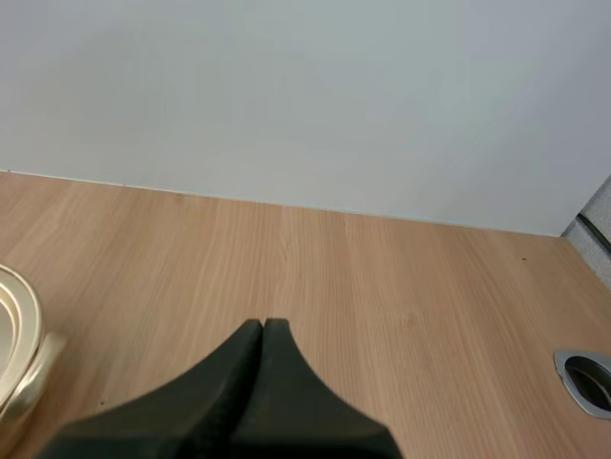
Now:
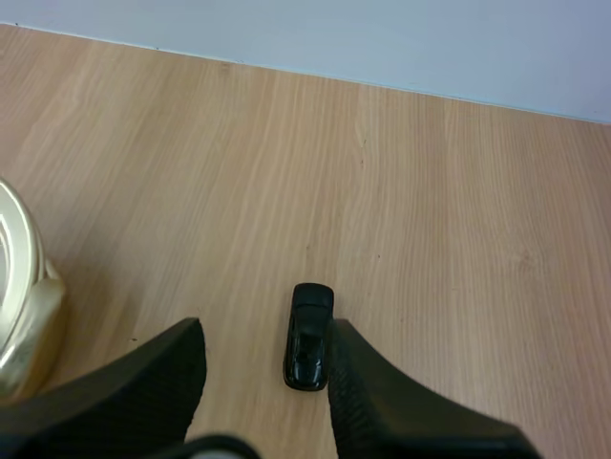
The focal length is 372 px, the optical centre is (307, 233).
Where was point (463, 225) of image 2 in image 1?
[364, 297]
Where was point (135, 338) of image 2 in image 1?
[103, 402]
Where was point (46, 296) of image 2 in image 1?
[55, 344]
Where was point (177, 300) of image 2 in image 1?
[140, 368]
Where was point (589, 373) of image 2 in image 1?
[465, 394]
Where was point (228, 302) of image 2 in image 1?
[184, 366]
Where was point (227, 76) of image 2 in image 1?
[181, 203]
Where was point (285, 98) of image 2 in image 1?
[226, 216]
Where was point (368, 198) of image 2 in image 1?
[292, 283]
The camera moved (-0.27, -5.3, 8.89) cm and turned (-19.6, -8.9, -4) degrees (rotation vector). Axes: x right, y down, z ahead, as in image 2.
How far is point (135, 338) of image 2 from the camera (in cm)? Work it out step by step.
In image 1: (103, 402)
Lens distortion: small
With the camera's turn undone = (103, 402) rotated by (19.6, 8.9, 4) degrees = (180, 248)
Parallax in y = 248 − 338 = -90 px
Pixels from centre = 248 − 233 = 15 px
Depth = (focal length × move down − pixels from centre × move ahead) / parallax = (372 × (-5.3) − 15 × 8.89) / (-90) = (-1971.6 − 133.35) / (-90) = -2104.95 / (-90) = 23.4 cm
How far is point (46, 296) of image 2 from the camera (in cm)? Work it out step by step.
In image 1: (55, 344)
Lens distortion: small
With the camera's turn undone = (55, 344) rotated by (19.6, 8.9, 4) degrees = (136, 196)
Parallax in y = 196 − 296 = -100 px
Pixels from centre = 196 − 233 = -37 px
Depth = (focal length × move down − pixels from centre × move ahead) / parallax = (372 × (-5.3) − (-37) × 8.89) / (-100) = (-1971.6 − (-328.93)) / (-100) = -1642.67 / (-100) = 16.4 cm
